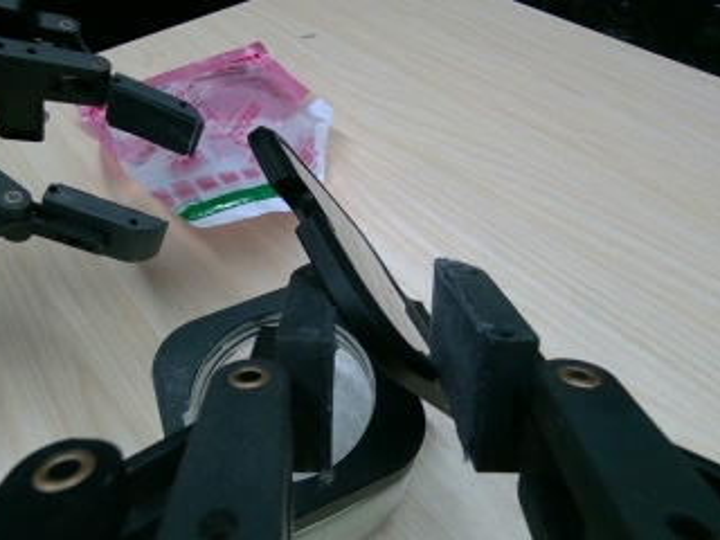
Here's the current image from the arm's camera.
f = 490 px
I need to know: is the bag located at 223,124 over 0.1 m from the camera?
yes

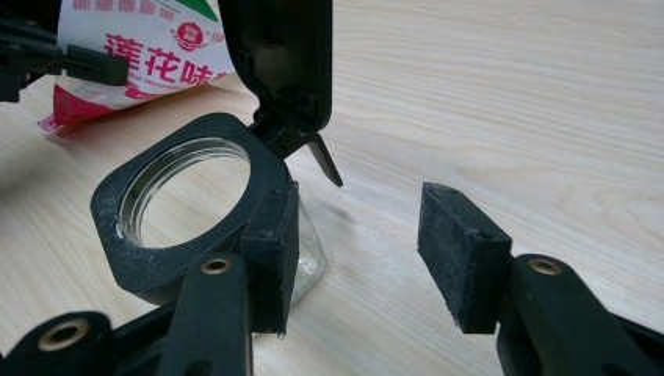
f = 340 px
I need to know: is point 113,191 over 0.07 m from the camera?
yes

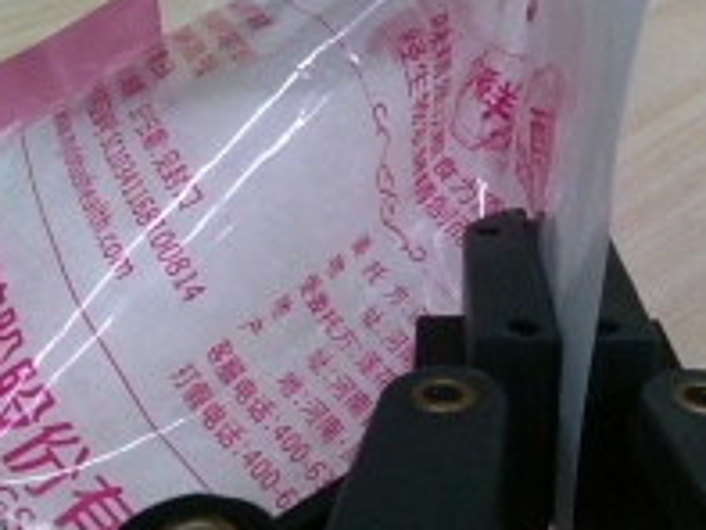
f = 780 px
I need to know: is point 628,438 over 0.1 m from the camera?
no

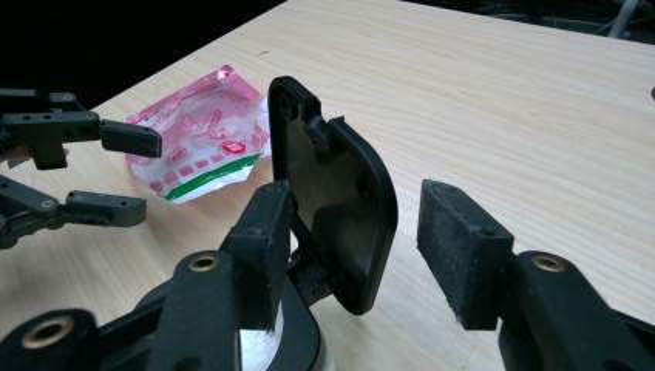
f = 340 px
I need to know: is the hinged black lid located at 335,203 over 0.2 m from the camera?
no

